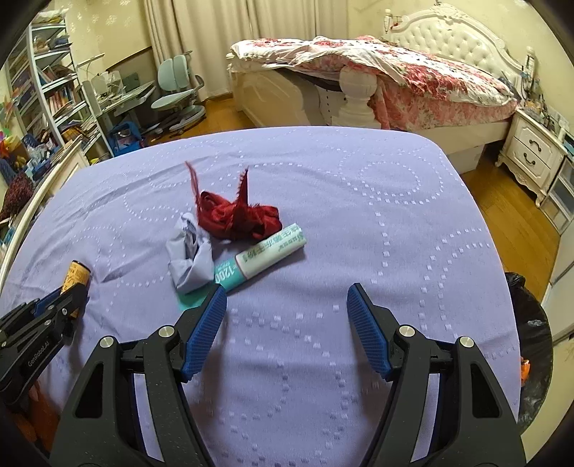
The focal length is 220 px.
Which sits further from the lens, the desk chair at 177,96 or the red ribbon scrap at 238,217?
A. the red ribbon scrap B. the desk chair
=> B. the desk chair
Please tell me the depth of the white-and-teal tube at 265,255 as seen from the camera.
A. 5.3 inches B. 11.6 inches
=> A. 5.3 inches
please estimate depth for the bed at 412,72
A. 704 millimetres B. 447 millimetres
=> B. 447 millimetres
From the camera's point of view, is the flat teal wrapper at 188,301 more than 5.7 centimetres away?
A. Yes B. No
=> A. Yes
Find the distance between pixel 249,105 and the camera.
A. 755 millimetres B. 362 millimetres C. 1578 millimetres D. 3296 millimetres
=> C. 1578 millimetres
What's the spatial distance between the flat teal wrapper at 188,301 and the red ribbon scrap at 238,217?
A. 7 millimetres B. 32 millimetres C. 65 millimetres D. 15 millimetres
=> C. 65 millimetres
